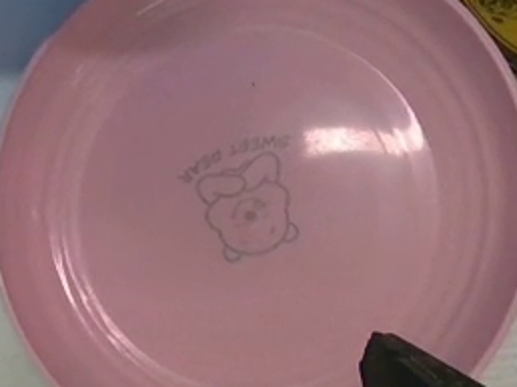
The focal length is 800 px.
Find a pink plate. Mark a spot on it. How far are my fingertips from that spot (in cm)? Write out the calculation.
Where the fingertips would meet: pixel (134, 355), depth ~ 14.9 cm
Pink plate: pixel (267, 161), depth ~ 30.6 cm
Ahead = object depth - fingertip depth = 30.6 - 14.9 = 15.7 cm
Right of the fingertips ~ 4.6 cm
Down from the fingertips ~ -5.4 cm
Distance = sqrt(ahead**2 + right**2 + down**2) = sqrt(15.7**2 + 4.6**2 + (-5.4)**2) = 17.2 cm
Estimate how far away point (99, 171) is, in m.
0.324
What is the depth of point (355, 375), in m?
0.294
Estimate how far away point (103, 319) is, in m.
0.322
